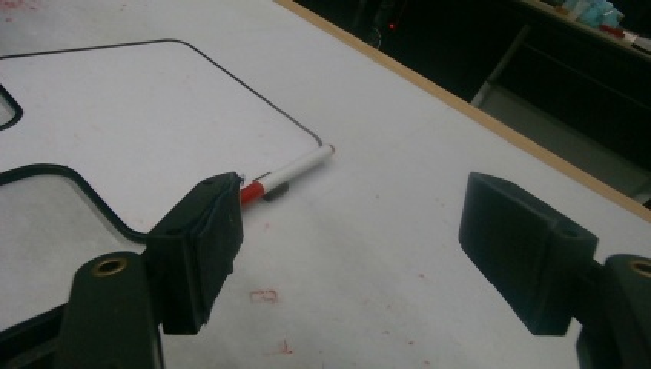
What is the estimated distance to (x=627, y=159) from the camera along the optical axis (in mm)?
1327

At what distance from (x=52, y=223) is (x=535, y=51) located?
1.736m

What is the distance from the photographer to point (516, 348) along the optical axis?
0.191 metres

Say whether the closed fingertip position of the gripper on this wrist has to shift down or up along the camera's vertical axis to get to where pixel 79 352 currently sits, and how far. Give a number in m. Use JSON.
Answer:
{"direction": "down", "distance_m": 0.016}

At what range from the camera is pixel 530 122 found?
4.934 feet

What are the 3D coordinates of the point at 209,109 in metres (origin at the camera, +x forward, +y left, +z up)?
(0.266, 0.092, 0.059)

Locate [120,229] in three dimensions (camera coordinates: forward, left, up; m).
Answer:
(0.172, 0.106, -0.024)

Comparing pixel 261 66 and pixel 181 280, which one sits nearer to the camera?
pixel 181 280

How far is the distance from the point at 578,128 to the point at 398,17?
1063 mm

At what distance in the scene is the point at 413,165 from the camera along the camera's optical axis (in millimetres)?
299

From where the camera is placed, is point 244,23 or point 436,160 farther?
point 244,23

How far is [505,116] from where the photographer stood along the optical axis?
5.122ft

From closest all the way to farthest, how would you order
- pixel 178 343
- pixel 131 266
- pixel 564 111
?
pixel 131 266, pixel 178 343, pixel 564 111

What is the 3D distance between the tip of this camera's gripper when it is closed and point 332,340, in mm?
88

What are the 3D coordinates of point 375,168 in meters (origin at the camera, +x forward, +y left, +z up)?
(0.279, -0.042, 0.013)

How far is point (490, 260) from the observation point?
8.8 centimetres

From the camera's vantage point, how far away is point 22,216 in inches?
6.47

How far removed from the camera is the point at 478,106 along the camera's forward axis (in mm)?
1609

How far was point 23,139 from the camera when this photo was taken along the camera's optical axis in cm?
19.4

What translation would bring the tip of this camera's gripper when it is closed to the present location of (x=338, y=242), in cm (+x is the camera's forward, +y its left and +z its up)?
(9.8, 0.0, -3.0)

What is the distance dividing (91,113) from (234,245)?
0.654 feet

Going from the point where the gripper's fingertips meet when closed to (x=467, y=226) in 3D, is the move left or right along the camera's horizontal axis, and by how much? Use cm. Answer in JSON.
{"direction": "right", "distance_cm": 3.4}

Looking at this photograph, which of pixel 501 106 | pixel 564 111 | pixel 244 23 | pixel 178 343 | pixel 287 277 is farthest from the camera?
pixel 501 106

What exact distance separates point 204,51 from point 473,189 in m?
0.323

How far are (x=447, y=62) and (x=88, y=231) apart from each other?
178.1 cm

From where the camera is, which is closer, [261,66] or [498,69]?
[261,66]

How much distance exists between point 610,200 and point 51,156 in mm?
517
